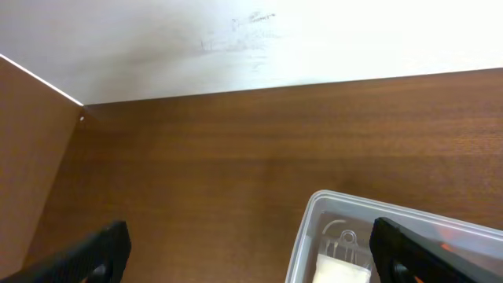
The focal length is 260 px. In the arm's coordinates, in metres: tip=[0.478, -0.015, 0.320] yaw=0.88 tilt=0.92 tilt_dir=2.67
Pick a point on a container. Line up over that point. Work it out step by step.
Container: at (474, 240)
Spot straight below the gripper: (311, 253)
Error right in the image ≈ 0.211 m
Error up in the image ≈ 0.016 m
Image right, in the arm's axes = (cos(yaw), sin(yaw)) = (cos(0.88), sin(0.88)) = (0.637, 0.771)
Image up, in the arm's axes = (-sin(yaw), cos(yaw)) = (-0.771, 0.637)
Move = error right · image right + error up · image up = 0.211 · (0.637, 0.771) + 0.016 · (-0.771, 0.637) = (0.122, 0.173) m
Target = tip + move = (0.478, -0.015) + (0.122, 0.173) = (0.600, 0.158) m
Length of the move = √(0.122² + 0.173²) = 0.212 m
Lined up already (within 0.02 m)? 0.212 ≥ 0.02, so no
